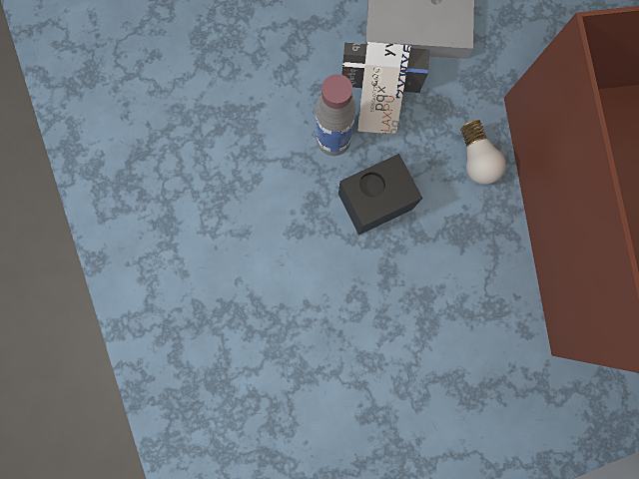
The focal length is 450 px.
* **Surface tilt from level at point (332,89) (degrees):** 0 degrees
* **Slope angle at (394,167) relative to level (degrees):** 0 degrees
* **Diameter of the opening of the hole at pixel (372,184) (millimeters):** 29 millimeters
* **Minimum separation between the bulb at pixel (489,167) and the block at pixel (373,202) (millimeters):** 75 millimeters
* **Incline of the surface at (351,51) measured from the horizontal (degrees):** 0 degrees
